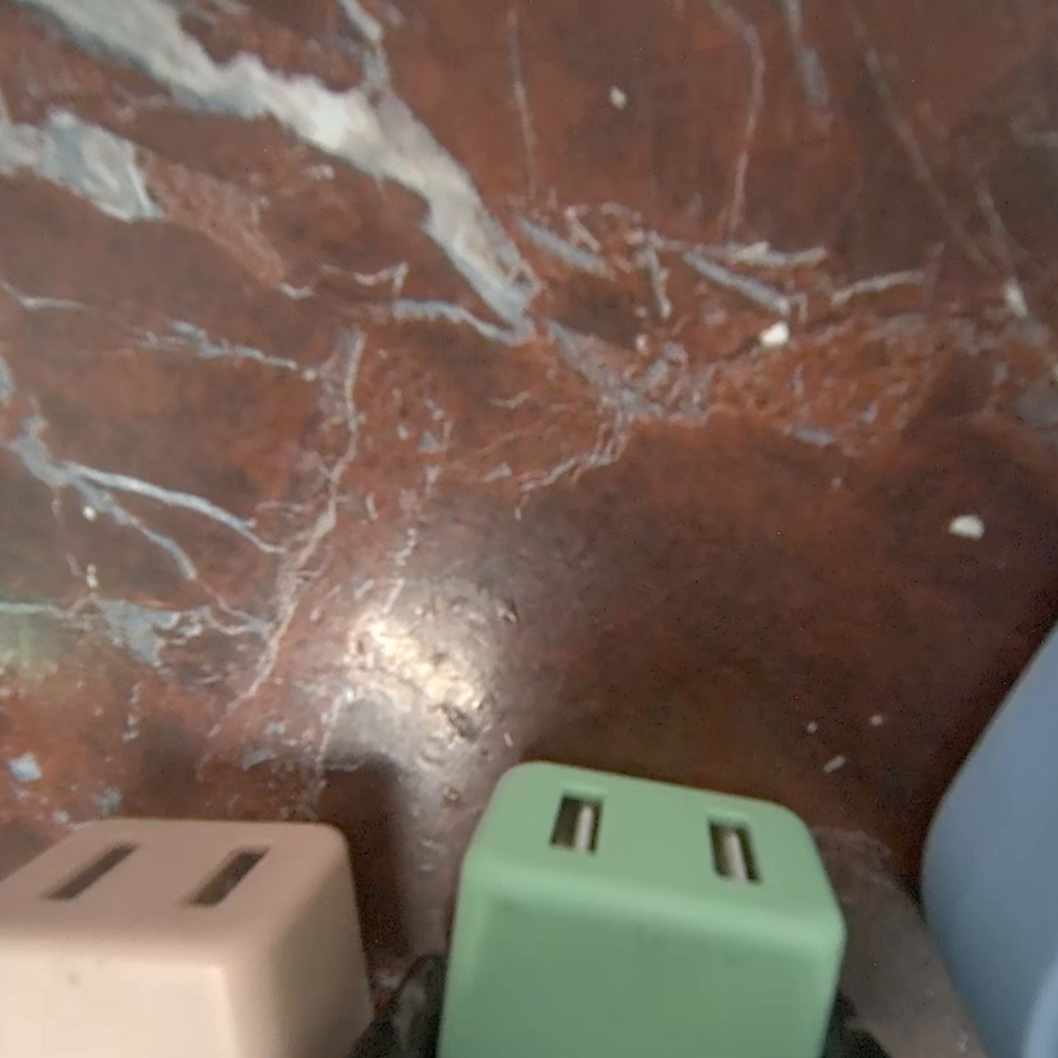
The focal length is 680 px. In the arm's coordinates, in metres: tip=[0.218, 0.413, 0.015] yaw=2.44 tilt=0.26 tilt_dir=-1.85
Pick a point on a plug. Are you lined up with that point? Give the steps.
Plug: at (647, 935)
Going straight down, the gripper lands at: (598, 987)
Offset right in the image ≈ 0.007 m
Offset up in the image ≈ 0.026 m
Image right, in the arm's axes = (cos(yaw), sin(yaw)) = (cos(2.44), sin(2.44)) = (-0.764, 0.645)
Image up, in the arm's axes = (-sin(yaw), cos(yaw)) = (-0.645, -0.764)
Move = offset right × image right + offset up × image up = 0.007 × (-0.764, 0.645) + 0.026 × (-0.645, -0.764) = (-0.022, -0.015) m
Target = tip + move = (0.218, 0.413) + (-0.022, -0.015) = (0.196, 0.398) m
Length of the move = √((-0.022)² + (-0.015)²) = 0.027 m
Lined up (within 0.02 m)? 0.027 ≥ 0.02, so no
